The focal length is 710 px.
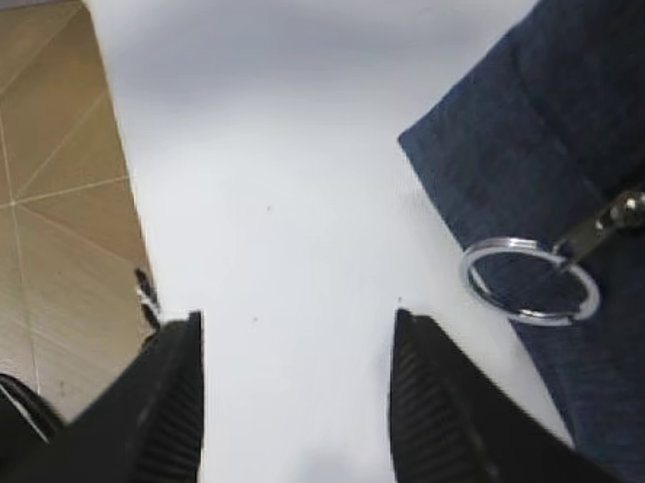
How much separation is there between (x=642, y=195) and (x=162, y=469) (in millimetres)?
95

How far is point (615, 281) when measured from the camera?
14.8 cm

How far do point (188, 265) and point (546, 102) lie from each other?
133 millimetres

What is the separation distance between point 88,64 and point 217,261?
3.734ft

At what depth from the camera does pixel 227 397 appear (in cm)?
21.6

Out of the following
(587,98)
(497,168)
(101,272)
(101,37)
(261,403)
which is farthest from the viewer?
(101,272)

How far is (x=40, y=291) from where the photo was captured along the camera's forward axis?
1052 millimetres

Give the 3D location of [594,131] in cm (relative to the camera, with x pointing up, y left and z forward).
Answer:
(2.0, -5.0, 13.4)

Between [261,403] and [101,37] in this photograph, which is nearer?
[261,403]

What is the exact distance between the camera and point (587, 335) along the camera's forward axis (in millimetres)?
171

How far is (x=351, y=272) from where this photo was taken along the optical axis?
237 millimetres

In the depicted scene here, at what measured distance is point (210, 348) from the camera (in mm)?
223

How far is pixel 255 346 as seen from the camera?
224 mm

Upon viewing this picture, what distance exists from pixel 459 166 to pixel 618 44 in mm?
66

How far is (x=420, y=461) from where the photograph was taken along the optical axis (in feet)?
0.335

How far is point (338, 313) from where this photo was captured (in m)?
0.231

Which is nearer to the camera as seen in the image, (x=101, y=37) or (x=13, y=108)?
(x=101, y=37)

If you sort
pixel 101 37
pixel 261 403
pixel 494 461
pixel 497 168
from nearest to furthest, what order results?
pixel 494 461 → pixel 497 168 → pixel 261 403 → pixel 101 37

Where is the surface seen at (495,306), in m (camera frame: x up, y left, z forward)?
(-0.017, -0.046, 0.194)

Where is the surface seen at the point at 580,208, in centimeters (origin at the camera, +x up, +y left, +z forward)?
(0.7, -5.2, 14.5)

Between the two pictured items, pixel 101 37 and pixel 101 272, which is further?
pixel 101 272

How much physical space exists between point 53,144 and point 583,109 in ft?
3.806

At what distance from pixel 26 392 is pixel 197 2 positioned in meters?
0.757
